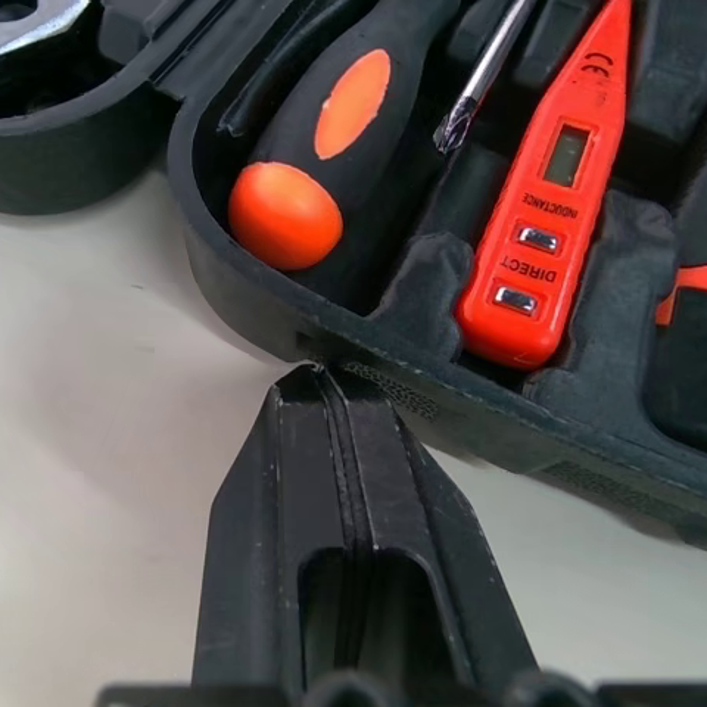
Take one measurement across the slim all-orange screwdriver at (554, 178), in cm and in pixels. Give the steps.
Real size: about 1.8 cm
Opposite edges: (512, 164), (603, 195)
Size in the image = sqrt((603 - 512)^2 + (195 - 164)^2) = 96 px
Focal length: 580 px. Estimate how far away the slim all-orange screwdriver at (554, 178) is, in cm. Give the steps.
Distance from the camera = focal length * real size / size in the image = 580 * 1.8 / 96 = 10.9 cm
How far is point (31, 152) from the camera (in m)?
0.098
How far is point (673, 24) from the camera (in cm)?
12.1
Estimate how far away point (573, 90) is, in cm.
11.4
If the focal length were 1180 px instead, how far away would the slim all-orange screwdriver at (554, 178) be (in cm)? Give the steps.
Distance from the camera = focal length * real size / size in the image = 1180 * 1.8 / 96 = 22.1 cm
